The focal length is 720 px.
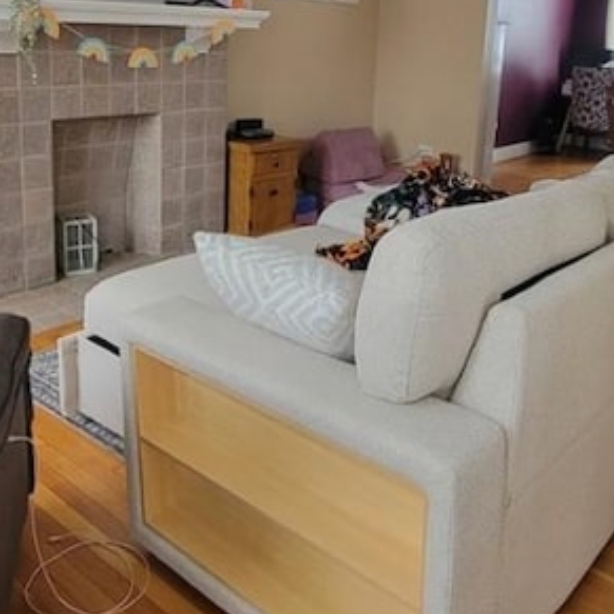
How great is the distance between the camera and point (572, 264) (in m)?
1.43

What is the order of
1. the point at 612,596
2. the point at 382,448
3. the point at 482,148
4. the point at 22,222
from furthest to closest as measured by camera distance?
the point at 482,148 → the point at 22,222 → the point at 612,596 → the point at 382,448

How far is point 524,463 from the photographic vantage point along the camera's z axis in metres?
1.28

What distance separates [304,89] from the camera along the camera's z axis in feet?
14.7

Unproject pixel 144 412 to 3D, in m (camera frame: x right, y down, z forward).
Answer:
(-0.35, 0.21, 1.63)

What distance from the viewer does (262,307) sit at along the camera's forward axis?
1446mm

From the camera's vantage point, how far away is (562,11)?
7104mm

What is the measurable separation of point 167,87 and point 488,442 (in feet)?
9.43

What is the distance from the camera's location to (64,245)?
11.4 feet

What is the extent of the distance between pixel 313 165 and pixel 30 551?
9.91 feet

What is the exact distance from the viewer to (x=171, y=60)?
3.49 meters

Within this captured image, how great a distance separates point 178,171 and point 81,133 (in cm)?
52

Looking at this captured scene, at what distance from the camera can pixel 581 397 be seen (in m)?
1.41

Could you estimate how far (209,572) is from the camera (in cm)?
164

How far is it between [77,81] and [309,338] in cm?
233

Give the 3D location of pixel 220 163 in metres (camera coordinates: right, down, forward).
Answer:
(-0.48, -0.80, 3.92)

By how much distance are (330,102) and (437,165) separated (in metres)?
2.65

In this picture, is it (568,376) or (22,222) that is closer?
(568,376)

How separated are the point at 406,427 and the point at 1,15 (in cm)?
247

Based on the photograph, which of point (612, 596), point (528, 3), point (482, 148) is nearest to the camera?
point (612, 596)

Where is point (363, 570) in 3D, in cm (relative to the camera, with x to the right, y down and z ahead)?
(9, 42, 130)

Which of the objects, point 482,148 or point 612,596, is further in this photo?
point 482,148

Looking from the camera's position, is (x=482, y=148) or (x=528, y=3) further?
(x=528, y=3)
